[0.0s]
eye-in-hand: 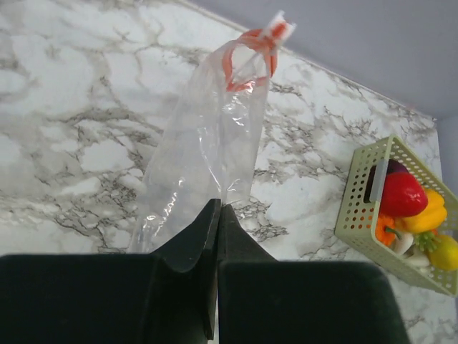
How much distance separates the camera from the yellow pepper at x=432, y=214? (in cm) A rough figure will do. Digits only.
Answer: 49
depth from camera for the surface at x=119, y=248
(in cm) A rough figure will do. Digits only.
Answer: 32
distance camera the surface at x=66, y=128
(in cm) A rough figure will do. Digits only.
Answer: 31
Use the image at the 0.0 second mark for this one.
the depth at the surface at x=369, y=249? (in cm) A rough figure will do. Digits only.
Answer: 49
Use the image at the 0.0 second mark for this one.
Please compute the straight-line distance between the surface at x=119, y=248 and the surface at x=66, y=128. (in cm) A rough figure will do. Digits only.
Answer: 15
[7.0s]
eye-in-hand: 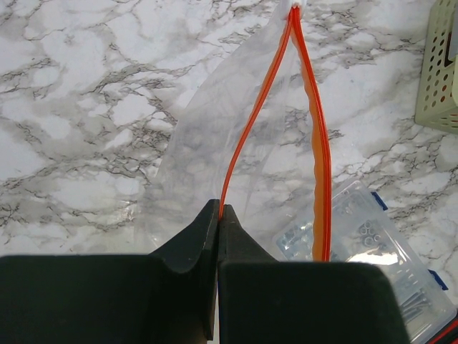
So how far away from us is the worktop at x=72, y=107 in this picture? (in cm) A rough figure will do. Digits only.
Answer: 37
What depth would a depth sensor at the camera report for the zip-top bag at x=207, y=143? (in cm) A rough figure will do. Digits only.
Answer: 38
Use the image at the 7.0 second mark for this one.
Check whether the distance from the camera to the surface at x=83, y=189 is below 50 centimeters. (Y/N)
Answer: Y
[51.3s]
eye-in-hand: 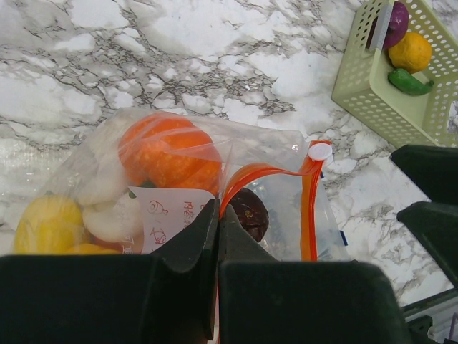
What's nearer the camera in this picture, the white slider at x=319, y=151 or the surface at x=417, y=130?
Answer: white slider at x=319, y=151
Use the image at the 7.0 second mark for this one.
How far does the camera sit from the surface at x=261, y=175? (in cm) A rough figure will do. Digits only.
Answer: 38
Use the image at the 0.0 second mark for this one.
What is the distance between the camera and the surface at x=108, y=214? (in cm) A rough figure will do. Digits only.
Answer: 32
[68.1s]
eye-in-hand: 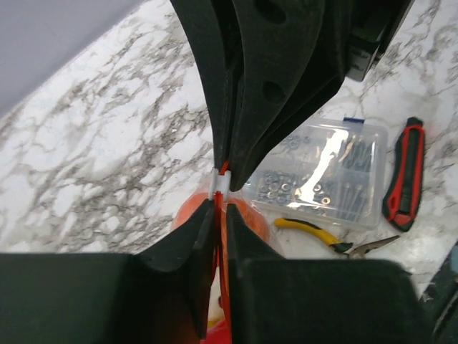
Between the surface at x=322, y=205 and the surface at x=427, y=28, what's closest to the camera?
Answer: surface at x=322, y=205
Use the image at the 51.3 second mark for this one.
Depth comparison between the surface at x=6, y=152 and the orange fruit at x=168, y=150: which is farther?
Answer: surface at x=6, y=152
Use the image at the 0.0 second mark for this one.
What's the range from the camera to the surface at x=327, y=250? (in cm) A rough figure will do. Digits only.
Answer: 50
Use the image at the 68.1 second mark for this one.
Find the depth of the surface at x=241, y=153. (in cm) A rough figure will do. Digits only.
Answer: 13
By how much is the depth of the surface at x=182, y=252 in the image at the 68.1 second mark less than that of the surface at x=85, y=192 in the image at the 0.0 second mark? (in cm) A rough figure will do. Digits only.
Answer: 23
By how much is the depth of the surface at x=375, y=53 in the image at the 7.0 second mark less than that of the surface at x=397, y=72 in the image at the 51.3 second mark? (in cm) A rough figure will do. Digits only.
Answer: 12
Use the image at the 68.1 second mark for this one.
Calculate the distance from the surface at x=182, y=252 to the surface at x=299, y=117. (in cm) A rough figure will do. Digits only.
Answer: 9
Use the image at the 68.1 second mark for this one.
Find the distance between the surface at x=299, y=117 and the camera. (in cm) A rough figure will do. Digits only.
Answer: 14
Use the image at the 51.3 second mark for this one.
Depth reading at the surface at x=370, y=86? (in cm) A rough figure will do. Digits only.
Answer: 40
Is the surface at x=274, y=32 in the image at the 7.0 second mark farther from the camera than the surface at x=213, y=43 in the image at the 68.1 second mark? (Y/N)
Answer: Y
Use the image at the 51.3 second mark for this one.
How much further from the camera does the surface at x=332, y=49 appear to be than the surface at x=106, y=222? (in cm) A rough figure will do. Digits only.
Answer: 24
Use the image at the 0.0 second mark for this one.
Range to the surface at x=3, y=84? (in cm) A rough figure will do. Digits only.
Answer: 29
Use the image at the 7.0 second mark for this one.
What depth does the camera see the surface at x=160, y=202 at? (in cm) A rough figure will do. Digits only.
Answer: 37
